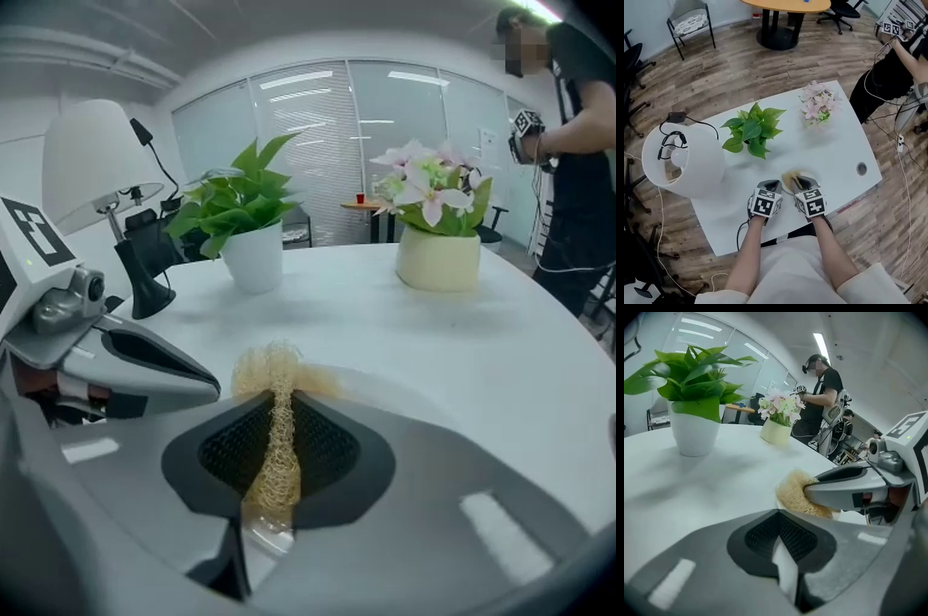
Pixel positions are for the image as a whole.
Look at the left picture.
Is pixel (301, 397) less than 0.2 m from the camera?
yes
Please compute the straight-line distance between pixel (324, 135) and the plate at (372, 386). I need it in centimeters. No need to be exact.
Just about 227 cm.
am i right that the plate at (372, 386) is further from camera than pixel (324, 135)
no
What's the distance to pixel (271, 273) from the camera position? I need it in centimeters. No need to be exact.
I'd estimate 26 cm.
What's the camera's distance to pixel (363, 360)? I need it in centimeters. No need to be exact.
It's roughly 16 cm from the lens.
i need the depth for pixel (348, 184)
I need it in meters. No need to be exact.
Depth: 1.73 m.
